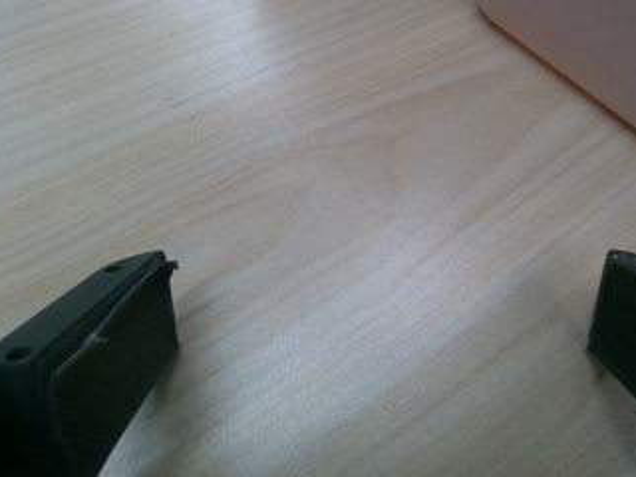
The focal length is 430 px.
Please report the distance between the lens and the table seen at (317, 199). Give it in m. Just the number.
0.115
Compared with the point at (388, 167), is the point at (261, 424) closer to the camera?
yes
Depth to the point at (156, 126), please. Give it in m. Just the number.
0.128
